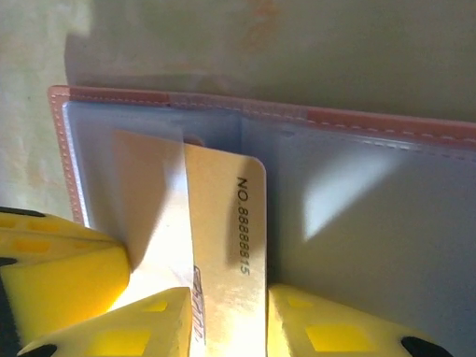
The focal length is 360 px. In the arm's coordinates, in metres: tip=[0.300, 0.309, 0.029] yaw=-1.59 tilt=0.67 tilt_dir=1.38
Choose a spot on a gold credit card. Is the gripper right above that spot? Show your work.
Gold credit card: pixel (232, 235)
Spot straight below the gripper: (228, 302)
Gap right in the picture ≈ 0.003 m
Gap up in the picture ≈ 0.020 m
Picture right, in the arm's axes = (cos(yaw), sin(yaw)) = (cos(-1.59), sin(-1.59)) = (-0.019, -1.000)
Picture up, in the arm's axes = (-sin(yaw), cos(yaw)) = (1.000, -0.019)
Move = gap right · picture right + gap up · picture up = 0.003 · (-0.019, -1.000) + 0.020 · (1.000, -0.019) = (0.020, -0.003) m
Target = tip + move = (0.300, 0.309) + (0.020, -0.003) = (0.320, 0.306) m
Length of the move = √(0.020² + (-0.003)²) = 0.02022 m
Lined up (within 0.02 m)? 0.02022 ≥ 0.02, so no
